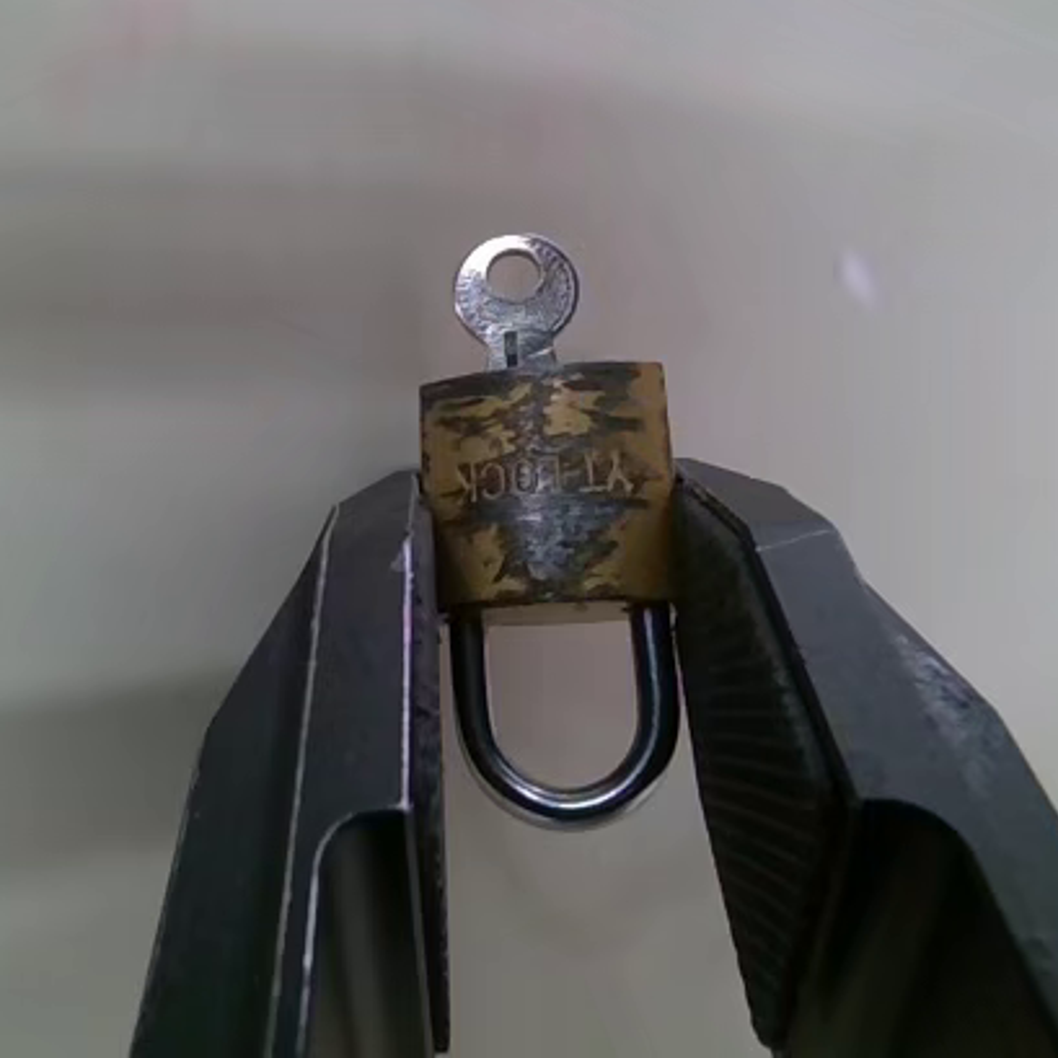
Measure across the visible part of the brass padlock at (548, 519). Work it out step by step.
True size ≈ 5.5 cm
Edge pixels: (545, 238), (552, 823)
Size in pixels = sqrt((552 - 545)^2 + (823 - 238)^2) = 585 px
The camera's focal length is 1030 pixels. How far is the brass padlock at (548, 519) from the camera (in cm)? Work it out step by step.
Distance = focal length * true size / size in pixels = 1030 * 5.5 / 585 = 9.7 cm
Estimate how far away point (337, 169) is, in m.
0.121
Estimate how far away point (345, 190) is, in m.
0.121
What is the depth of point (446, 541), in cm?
9.2
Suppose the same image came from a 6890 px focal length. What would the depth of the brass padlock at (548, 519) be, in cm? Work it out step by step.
Distance = focal length * true size / size in pixels = 6890 * 5.5 / 585 = 64.8 cm
